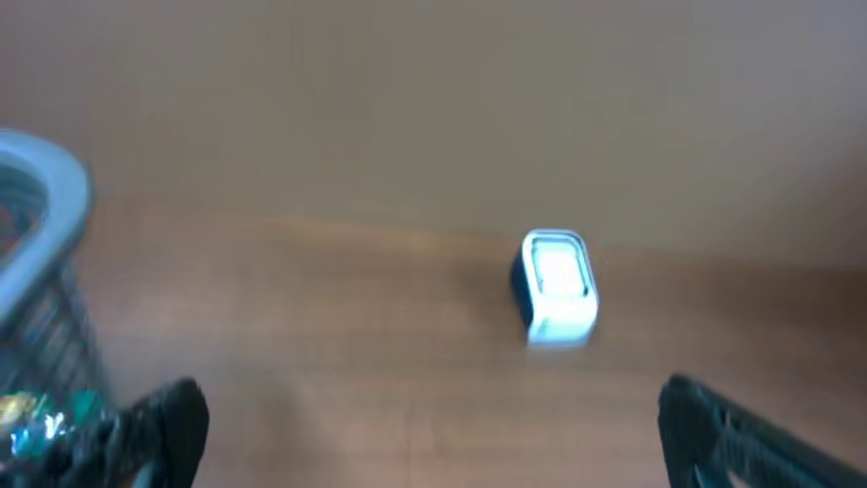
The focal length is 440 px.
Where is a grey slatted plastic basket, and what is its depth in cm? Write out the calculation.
Location: (49, 351)
Opposite edges: (54, 145), (54, 404)
Size in the image = 404 - 145 = 259 px
True size ≈ 15.4 cm
Distance from the camera = focal length * true size / size in the image = 440 * 15.4 / 259 = 26.2 cm
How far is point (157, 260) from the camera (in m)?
0.55
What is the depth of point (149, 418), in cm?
7.5
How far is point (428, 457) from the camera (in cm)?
44.4
